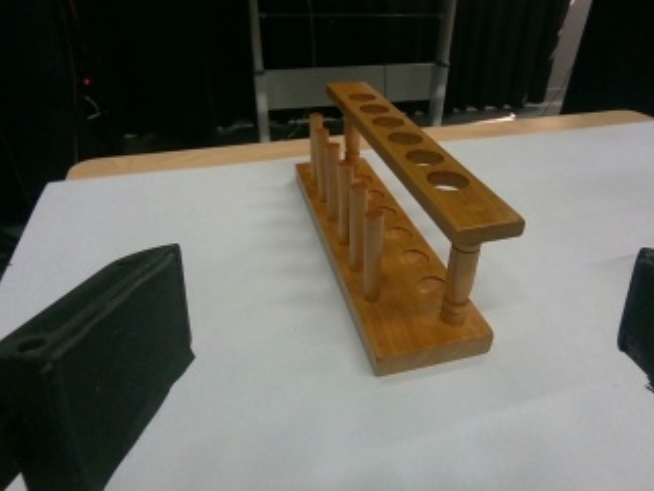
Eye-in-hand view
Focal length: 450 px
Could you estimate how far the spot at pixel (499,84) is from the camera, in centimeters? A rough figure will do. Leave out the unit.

241

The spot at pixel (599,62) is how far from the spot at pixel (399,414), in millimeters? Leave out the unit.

1560

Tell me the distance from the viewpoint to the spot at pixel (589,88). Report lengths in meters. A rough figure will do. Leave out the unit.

1.41

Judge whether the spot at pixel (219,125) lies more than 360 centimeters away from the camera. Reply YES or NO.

NO

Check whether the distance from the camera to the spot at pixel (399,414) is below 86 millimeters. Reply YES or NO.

NO

